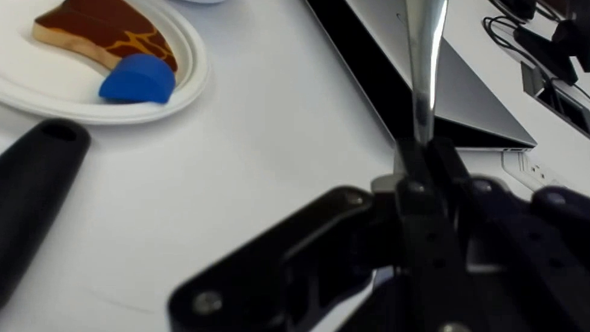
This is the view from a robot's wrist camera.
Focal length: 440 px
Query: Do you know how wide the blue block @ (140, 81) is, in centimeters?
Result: About 3.6 centimeters
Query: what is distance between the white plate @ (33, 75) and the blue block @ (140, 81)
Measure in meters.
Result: About 0.057 meters
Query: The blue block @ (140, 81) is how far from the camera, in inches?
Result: About 9.7 inches
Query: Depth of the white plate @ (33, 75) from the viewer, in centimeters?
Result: About 24.2 centimeters
